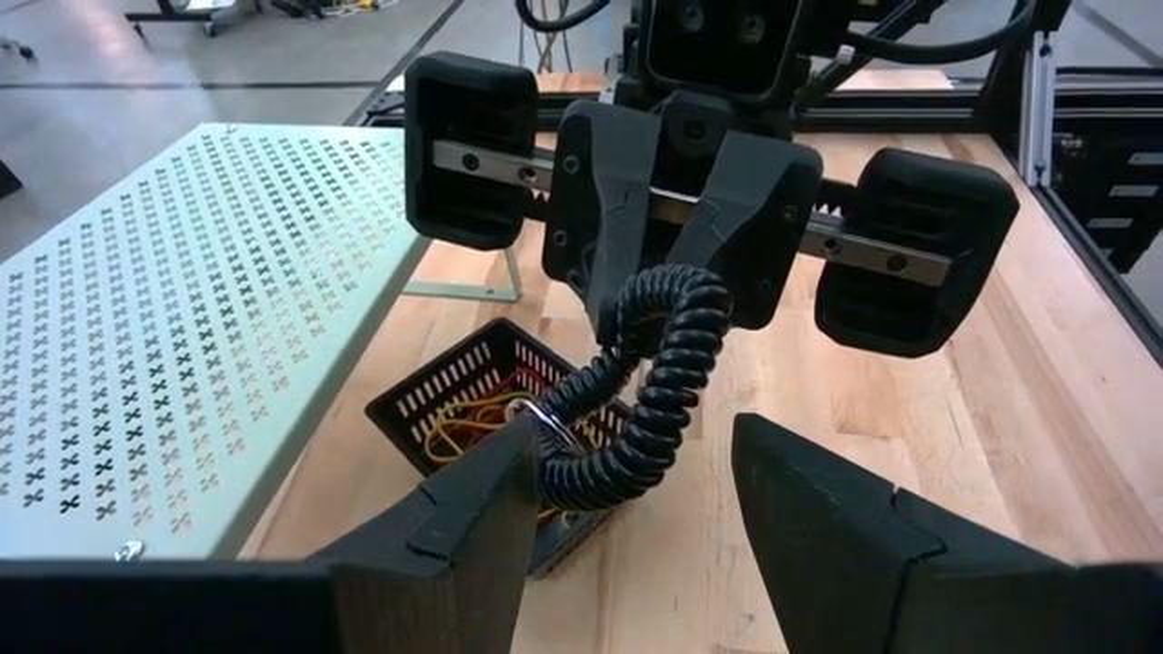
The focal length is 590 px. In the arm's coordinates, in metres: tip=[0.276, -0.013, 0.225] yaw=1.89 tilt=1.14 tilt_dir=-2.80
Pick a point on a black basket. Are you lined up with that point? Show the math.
Black basket: pixel (498, 351)
Where the gripper would land if lowered straight down: (641, 434)
Error right in the picture: about -0.088 m
Error up in the picture: about 0.231 m
Picture right, in the arm's axes = (cos(yaw), sin(yaw)) = (cos(1.89), sin(1.89)) = (-0.314, 0.949)
Picture up, in the arm's axes = (-sin(yaw), cos(yaw)) = (-0.949, -0.314)
Move = error right * picture right + error up * picture up = -0.088 * (-0.314, 0.949) + 0.231 * (-0.949, -0.314) = (-0.192, -0.156) m
Goal = tip + move = (0.276, -0.013) + (-0.192, -0.156) = (0.084, -0.169) m
Distance to move = sqrt((-0.192)^2 + (-0.156)^2) = 0.247 m
Lined up (within 0.02 m)? 0.247 >= 0.02, so no
